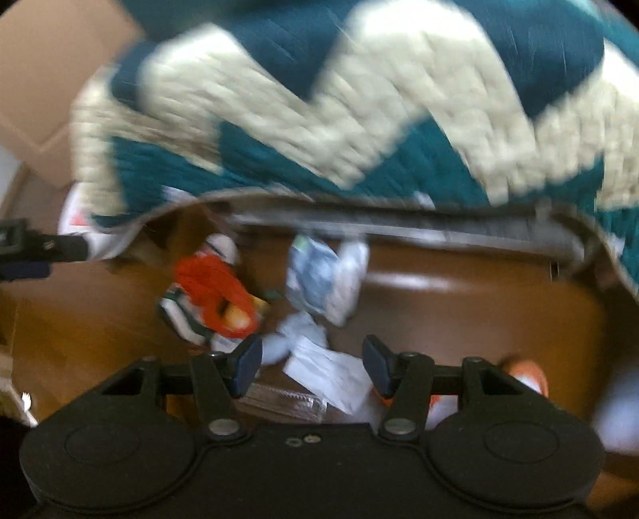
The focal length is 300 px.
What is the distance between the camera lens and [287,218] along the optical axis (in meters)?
0.410

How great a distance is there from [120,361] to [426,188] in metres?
0.664

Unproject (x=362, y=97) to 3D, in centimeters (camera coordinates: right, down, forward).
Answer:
(2.9, -10.7, 15.9)

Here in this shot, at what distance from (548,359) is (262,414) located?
472 millimetres

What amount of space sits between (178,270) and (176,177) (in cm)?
21.6

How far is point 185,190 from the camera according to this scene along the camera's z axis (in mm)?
319

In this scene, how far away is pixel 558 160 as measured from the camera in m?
0.150

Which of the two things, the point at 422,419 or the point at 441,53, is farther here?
the point at 441,53

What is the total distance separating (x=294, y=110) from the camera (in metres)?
0.178

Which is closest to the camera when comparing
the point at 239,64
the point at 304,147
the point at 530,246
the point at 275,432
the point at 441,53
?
the point at 275,432

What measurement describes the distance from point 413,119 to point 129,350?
65.3 centimetres

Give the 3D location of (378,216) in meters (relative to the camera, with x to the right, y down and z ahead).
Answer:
(0.082, -0.071, 0.372)

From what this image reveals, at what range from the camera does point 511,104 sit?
5.12 inches

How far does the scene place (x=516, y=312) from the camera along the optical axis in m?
0.389

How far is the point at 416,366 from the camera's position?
8.7cm

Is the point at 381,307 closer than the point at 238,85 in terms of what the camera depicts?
No

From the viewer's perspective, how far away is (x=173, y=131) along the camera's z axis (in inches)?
8.66

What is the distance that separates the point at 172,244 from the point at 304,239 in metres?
0.318

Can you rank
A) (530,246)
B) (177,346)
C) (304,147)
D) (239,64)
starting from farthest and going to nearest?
(177,346) → (530,246) → (304,147) → (239,64)

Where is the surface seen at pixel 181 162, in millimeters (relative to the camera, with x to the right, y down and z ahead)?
(-141, -116, 278)

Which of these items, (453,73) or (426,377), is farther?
(453,73)

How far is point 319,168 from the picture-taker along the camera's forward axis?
0.777 feet
